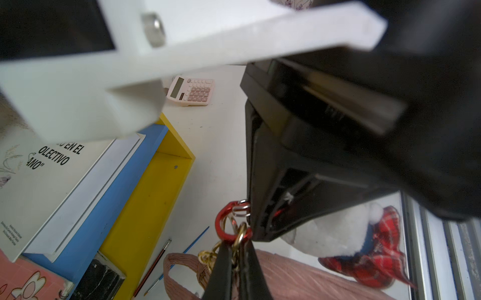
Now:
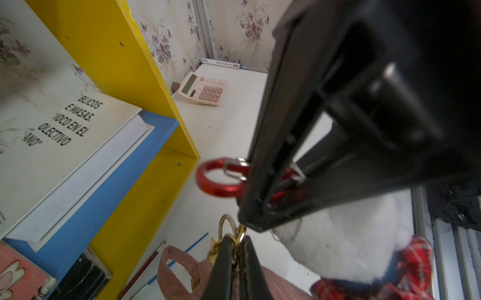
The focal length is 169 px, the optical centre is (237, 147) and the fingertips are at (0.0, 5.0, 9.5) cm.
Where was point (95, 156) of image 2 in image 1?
[92, 170]
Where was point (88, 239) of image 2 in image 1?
[96, 246]
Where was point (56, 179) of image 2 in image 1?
[61, 196]
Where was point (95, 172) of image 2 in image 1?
[95, 185]
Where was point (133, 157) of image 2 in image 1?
[129, 166]
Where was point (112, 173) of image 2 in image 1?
[111, 184]
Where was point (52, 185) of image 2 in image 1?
[58, 202]
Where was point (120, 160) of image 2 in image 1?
[117, 171]
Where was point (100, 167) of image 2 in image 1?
[99, 180]
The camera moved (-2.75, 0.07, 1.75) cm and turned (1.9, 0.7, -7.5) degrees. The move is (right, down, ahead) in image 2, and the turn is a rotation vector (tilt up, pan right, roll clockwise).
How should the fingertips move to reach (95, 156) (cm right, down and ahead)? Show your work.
Match in image 1: (92, 170)
Lens distortion: small
Without the rotation = (92, 170) rotated by (-1.9, -0.7, 7.5) degrees = (86, 156)
Disparity in x = 86 − 95 = -9 px, too small to triangulate
Estimated depth ≈ 24.6 cm
Right of the camera ≈ -20.8 cm
Down from the camera ≈ 1.1 cm
From the fingertips = (right, down, depth) − fingertips = (-20.8, 1.1, 24.6) − (0.0, 5.0, 9.5) = (-20.8, -3.9, 15.1) cm
Between the fingers? no
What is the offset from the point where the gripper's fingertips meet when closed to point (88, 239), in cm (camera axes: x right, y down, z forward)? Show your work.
Match in image 1: (96, 246)
Lens distortion: small, but non-square pixels can throw off triangulation
Estimated depth ≈ 22.3 cm
Right of the camera ≈ -19.8 cm
Down from the camera ≈ 11.4 cm
From the fingertips = (right, down, depth) − fingertips = (-19.8, 11.4, 22.3) − (0.0, 5.0, 9.5) = (-19.8, 6.4, 12.8) cm
Between the fingers? no
